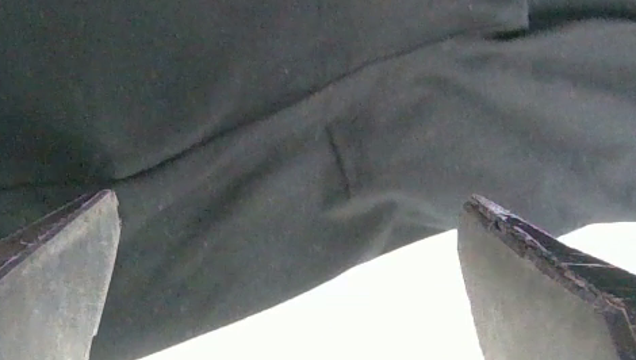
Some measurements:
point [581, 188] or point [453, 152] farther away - Point [581, 188]
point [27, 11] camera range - 13 centimeters
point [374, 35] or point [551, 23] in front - Point [374, 35]
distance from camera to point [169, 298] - 18 centimeters
